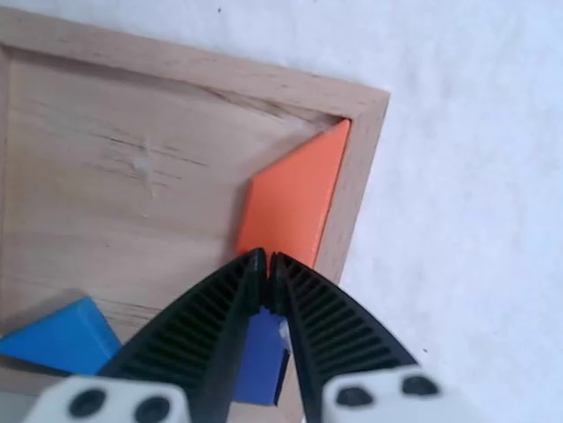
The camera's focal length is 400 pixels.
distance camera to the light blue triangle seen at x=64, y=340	4.9 inches.
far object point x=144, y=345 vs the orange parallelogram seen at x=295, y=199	The orange parallelogram seen at x=295, y=199.
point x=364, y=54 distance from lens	4.5 inches.
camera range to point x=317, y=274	4.3 inches.
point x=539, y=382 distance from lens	5.7 inches.
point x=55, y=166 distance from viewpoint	4.7 inches.
